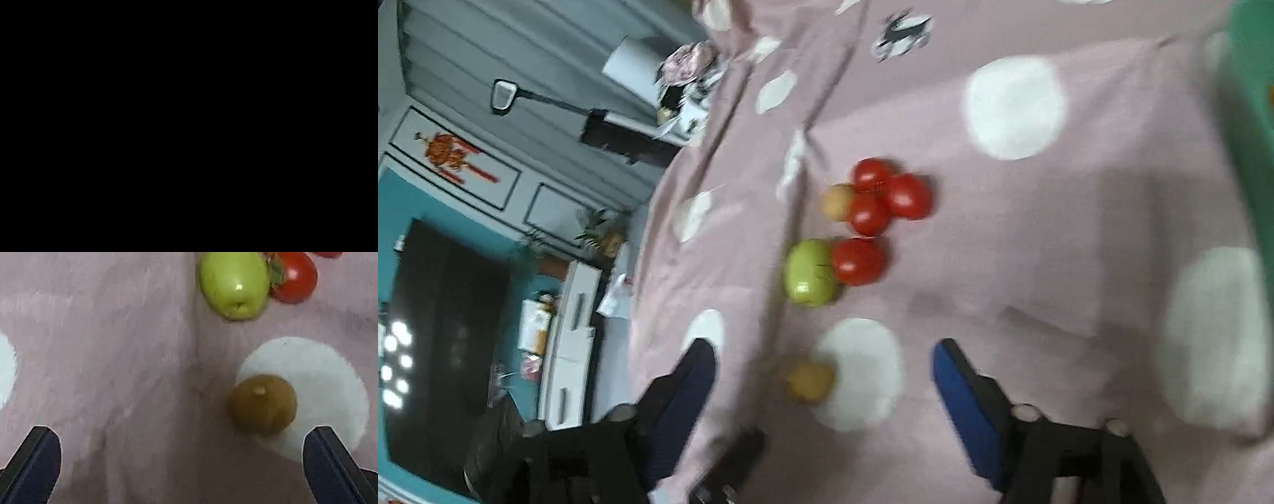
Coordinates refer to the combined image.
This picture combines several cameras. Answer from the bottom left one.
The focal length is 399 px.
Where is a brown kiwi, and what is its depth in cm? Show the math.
Pixel: (261, 404)
Endpoints: (226, 405), (297, 405)
Apparent size = 297 - 226 = 71 px
Real size ≈ 2.9 cm
Depth = focal length * real size / apparent size = 399 * 2.9 / 71 = 16.3 cm
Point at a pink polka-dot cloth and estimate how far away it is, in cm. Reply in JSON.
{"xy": [59, 271], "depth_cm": 21.9}
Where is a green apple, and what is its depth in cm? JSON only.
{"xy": [233, 276], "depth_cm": 18.5}
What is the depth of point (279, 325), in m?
0.203
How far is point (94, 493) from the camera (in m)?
0.145
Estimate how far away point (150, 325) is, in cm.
17.3
